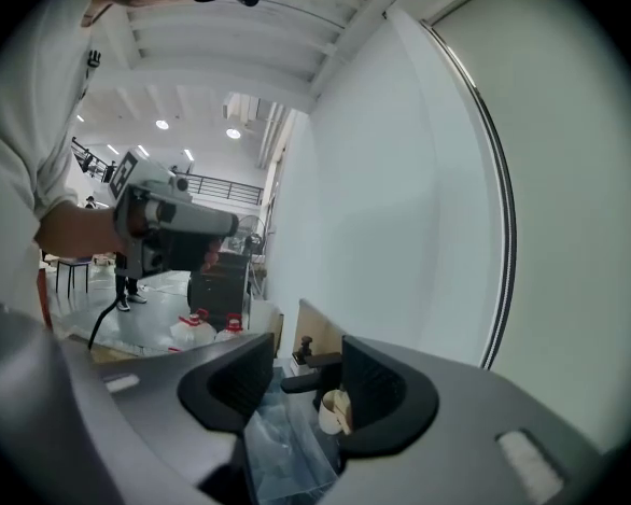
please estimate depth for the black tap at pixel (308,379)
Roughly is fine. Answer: The estimated depth of the black tap at pixel (308,379) from the camera is 32 cm.
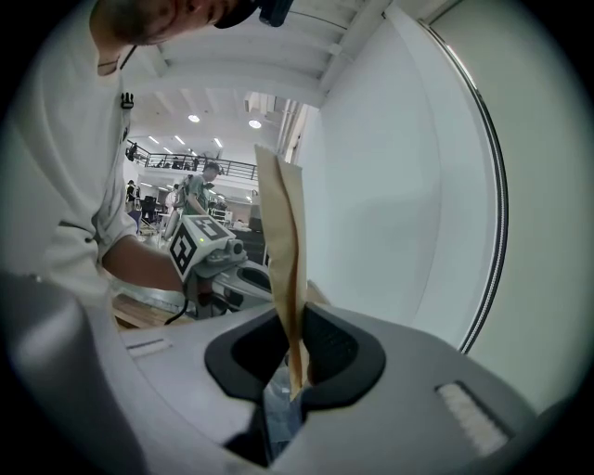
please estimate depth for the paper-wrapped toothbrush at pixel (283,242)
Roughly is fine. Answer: The estimated depth of the paper-wrapped toothbrush at pixel (283,242) from the camera is 9 cm.
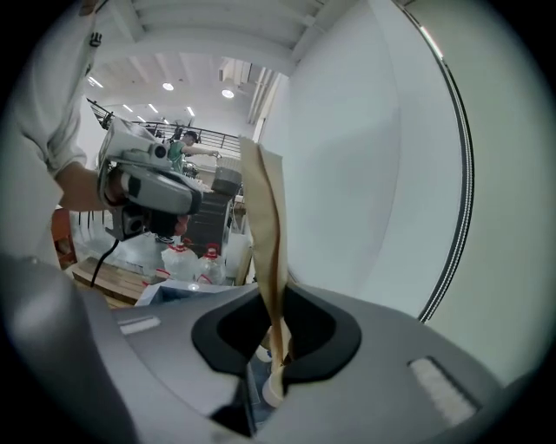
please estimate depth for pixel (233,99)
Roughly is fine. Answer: The estimated depth of pixel (233,99) from the camera is 513 cm.
